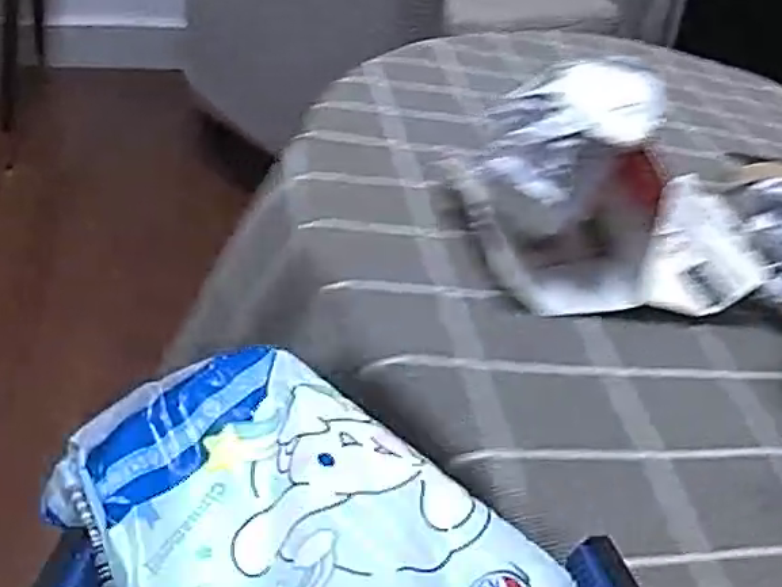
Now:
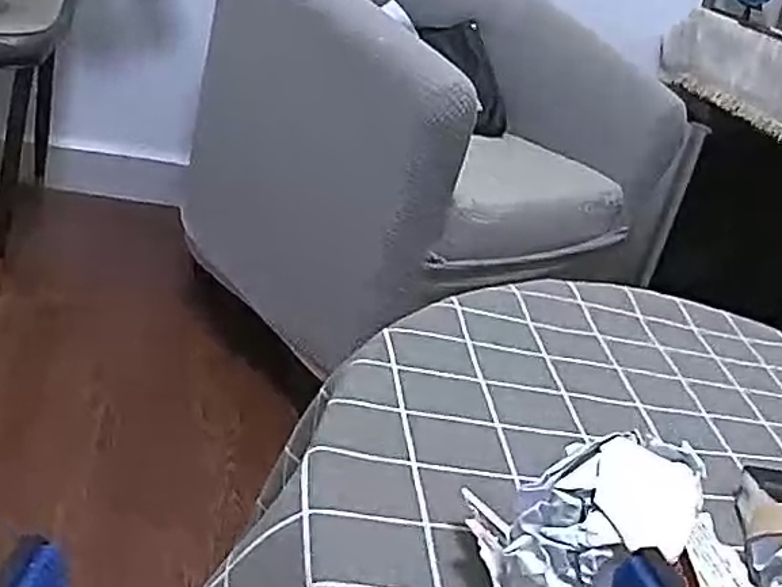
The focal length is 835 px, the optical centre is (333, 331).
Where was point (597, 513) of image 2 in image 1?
[563, 110]
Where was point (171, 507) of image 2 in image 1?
hidden
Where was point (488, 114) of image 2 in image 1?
out of view
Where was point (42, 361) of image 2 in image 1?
[60, 222]
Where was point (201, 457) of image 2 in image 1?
hidden
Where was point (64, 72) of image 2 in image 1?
out of view
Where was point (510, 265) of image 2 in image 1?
hidden
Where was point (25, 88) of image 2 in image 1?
out of view
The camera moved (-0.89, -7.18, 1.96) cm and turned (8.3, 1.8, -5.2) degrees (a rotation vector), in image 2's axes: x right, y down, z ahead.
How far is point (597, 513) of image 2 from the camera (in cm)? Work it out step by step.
In image 1: (563, 110)
Lens distortion: too large to triangulate
Depth: about 21.1 cm
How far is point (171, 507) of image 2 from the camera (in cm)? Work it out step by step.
In image 1: hidden, so can't triangulate
Depth: about 98.2 cm
